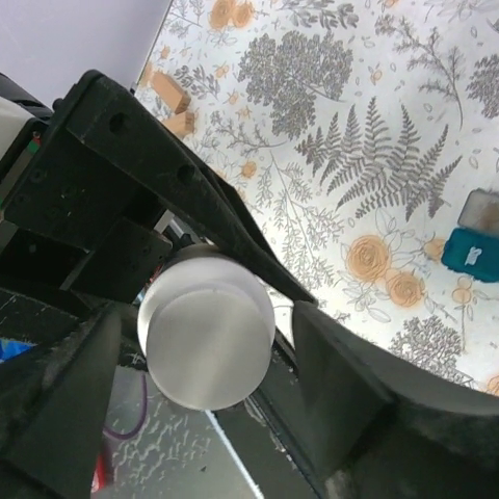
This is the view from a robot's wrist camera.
gripper pushed 5 cm where it points... still short of the tiny teal box seen at (478, 253)? -> yep
From the jaws, how far left or right is the tiny teal box seen at (478, 253)? Tell me briefly. -> 18.2 cm to the right, more or less.
I want to know the distance between the gripper fingertips and the cap seen at (207, 335). Tell me briefly. -> Roughly 1.4 cm.
